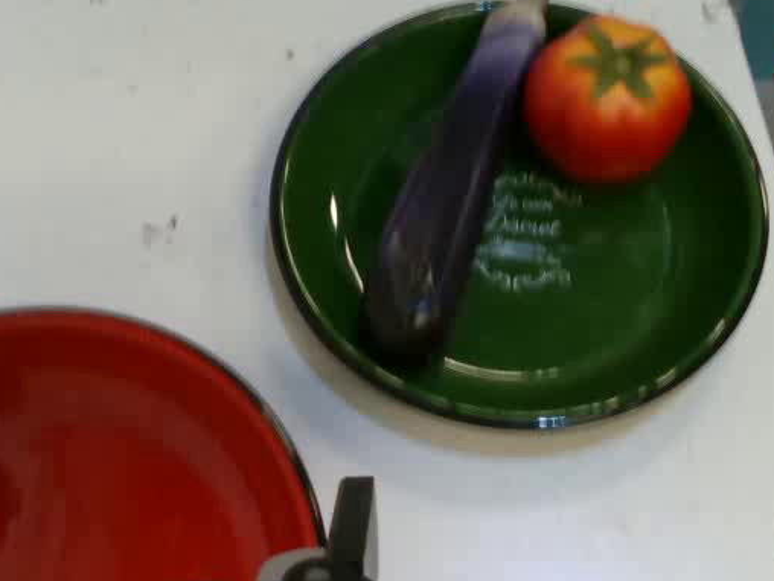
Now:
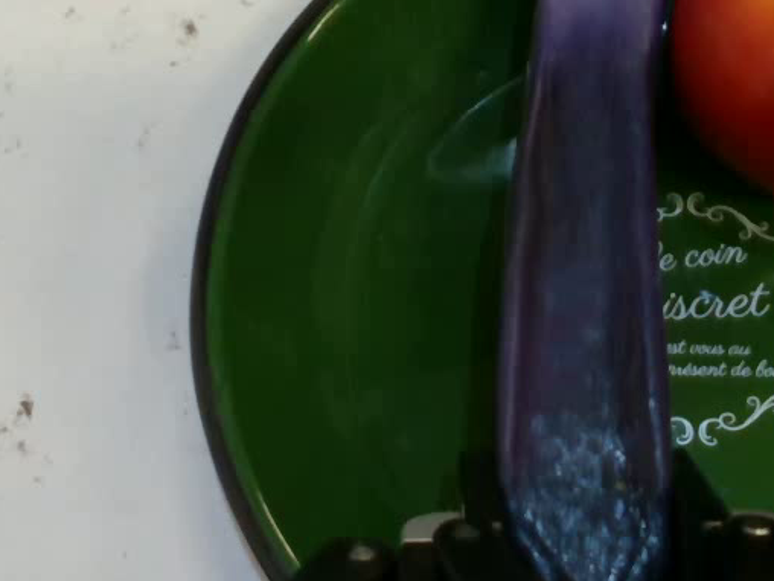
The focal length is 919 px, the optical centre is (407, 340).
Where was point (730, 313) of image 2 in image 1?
[539, 231]
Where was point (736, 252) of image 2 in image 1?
[548, 204]
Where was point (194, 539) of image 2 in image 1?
[250, 294]
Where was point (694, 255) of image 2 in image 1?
[527, 202]
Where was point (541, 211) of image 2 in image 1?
[444, 147]
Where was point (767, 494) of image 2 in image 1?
[539, 313]
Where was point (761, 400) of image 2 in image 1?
[545, 271]
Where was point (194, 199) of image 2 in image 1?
[277, 137]
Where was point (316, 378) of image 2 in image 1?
[326, 225]
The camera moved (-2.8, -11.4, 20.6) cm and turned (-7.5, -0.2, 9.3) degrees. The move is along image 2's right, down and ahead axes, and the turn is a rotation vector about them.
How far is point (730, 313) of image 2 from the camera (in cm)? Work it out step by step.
In image 1: (539, 231)
Lens distortion: small
With the camera's turn undone = (539, 231) rotated by (7.5, 0.2, -9.3) degrees = (516, 86)
Disparity in y = 86 - 313 = -227 px
Pixels from centre = 86 - 340 = -254 px
Depth = (focal length * move down - pixels from centre * move ahead) / disparity = (919 * (-11.4) - (-254) * 20.6) / (-227) = (-10476.6 - (-5232.4)) / (-227) = -5244.2 / (-227) = 23.1 cm
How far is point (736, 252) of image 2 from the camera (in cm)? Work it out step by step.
In image 1: (548, 204)
Lens distortion: small
With the camera's turn undone = (548, 204) rotated by (7.5, 0.2, -9.3) degrees = (521, 56)
Disparity in x = 521 - 736 = -215 px
Pixels from centre = 521 - 407 = 114 px
Depth = (focal length * move right - pixels from centre * move ahead) / disparity = (919 * (-2.8) - 114 * 20.6) / (-215) = (-2573.2 - 2348.4) / (-215) = -4921.6 / (-215) = 22.9 cm
